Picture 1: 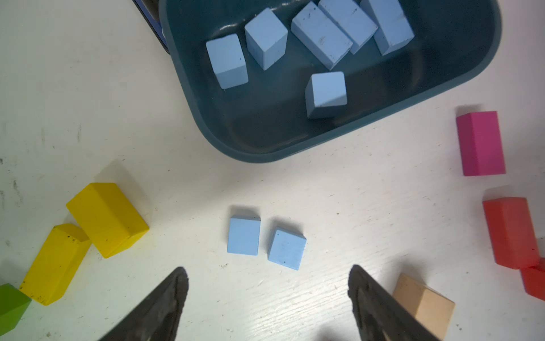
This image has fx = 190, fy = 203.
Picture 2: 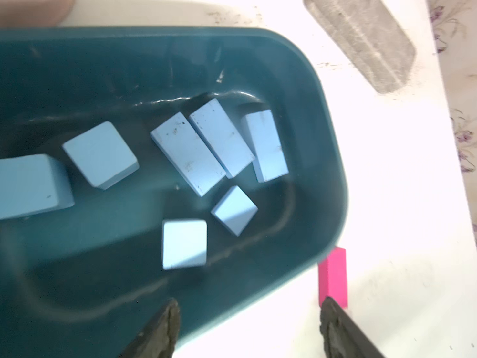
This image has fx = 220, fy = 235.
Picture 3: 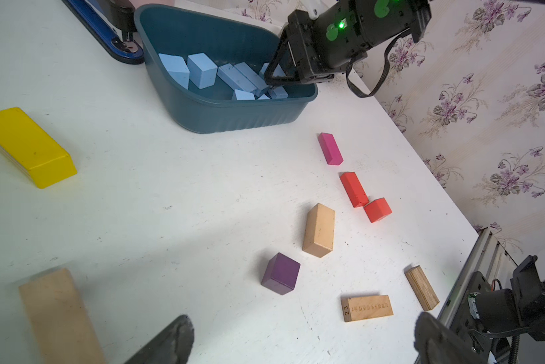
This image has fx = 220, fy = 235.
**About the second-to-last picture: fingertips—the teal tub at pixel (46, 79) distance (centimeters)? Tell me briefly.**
About 16 centimetres.

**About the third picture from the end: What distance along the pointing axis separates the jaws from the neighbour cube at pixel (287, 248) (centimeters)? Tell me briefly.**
6 centimetres forward.

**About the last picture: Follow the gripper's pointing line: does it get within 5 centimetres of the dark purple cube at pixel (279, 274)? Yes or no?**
no

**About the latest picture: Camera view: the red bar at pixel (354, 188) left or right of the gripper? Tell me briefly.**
The red bar at pixel (354, 188)? right.

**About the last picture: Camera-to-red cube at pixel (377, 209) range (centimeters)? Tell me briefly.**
I'd say 38 centimetres.

